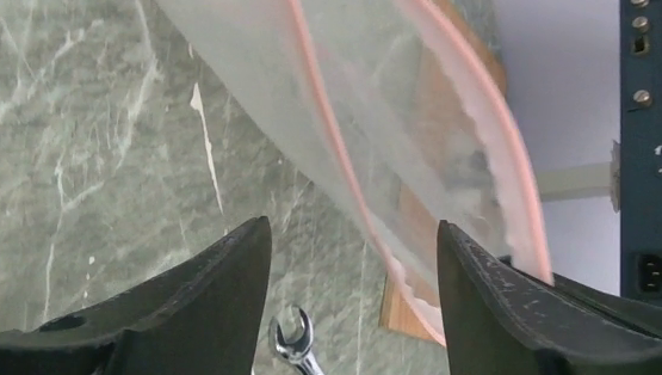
### Measured from the camera, is the point at (36, 313) farther than the point at (632, 123)? (yes/no)
No

### From the camera's point of view, which is nearer: the point at (552, 320) or the point at (165, 192)? Reply in plain English.
The nearer to the camera, of the point at (552, 320) and the point at (165, 192), is the point at (552, 320).

### Report the depth value at the point at (557, 40). Reply in plain English.
The point at (557, 40) is at a depth of 78.9 centimeters.

### If you measured from the camera, how much farther would the point at (336, 250) be than the point at (129, 269)? Reply in plain English.
The offset in depth of the point at (336, 250) relative to the point at (129, 269) is 14.8 centimeters.

